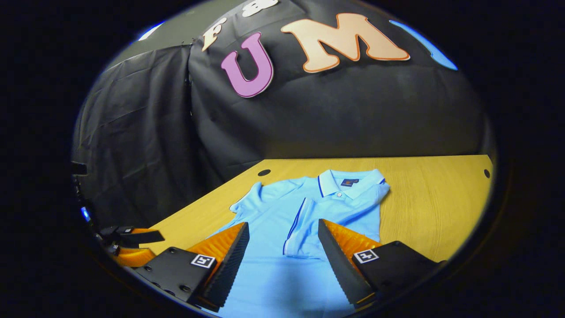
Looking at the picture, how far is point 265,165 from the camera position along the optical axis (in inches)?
25.35

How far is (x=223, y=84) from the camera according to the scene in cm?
54.3

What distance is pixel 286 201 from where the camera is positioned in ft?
1.12

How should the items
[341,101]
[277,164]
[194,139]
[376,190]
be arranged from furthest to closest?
[194,139] > [277,164] > [341,101] > [376,190]

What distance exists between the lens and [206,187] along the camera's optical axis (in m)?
0.81

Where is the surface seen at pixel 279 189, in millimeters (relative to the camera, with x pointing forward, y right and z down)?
(409, -9, 89)

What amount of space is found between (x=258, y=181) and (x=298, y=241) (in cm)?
33.8

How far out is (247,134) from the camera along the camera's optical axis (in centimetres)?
64.6

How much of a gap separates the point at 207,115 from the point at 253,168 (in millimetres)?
482

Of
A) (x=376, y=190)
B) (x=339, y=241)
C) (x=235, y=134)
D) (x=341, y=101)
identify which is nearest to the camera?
(x=339, y=241)

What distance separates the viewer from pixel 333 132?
43.7 centimetres

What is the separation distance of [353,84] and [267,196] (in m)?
0.45

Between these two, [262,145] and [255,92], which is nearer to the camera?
[255,92]

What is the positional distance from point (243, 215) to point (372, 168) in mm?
380

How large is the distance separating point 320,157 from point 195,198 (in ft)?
2.53

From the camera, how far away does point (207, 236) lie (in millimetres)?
288

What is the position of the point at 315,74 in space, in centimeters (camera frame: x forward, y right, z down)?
(34.8, 10.2, -31.1)

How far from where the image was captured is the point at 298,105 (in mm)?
444

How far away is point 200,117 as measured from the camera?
0.74 meters

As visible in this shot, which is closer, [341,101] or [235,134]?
[341,101]

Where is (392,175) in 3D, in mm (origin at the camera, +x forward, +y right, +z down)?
(284, 284, 37)

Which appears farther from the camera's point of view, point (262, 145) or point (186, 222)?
point (262, 145)

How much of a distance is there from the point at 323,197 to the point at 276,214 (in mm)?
117
